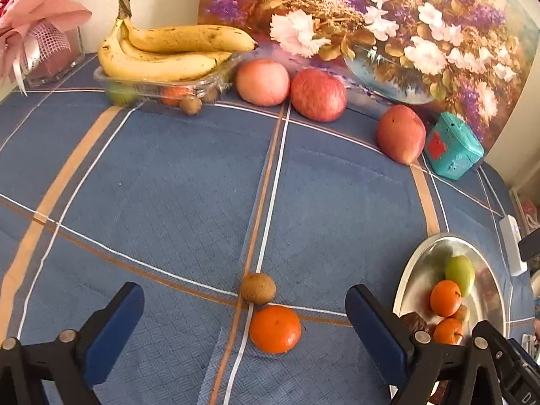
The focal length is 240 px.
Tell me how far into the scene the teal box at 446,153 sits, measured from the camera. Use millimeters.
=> Roughly 263mm.
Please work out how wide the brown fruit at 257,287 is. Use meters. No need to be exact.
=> That'd be about 0.03m.
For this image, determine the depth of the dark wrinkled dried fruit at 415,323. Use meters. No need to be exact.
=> I'd say 0.15m.
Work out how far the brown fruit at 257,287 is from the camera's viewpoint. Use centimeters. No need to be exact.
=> It's about 17cm away.
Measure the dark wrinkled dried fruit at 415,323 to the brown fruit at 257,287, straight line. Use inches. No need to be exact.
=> They're about 6in apart.
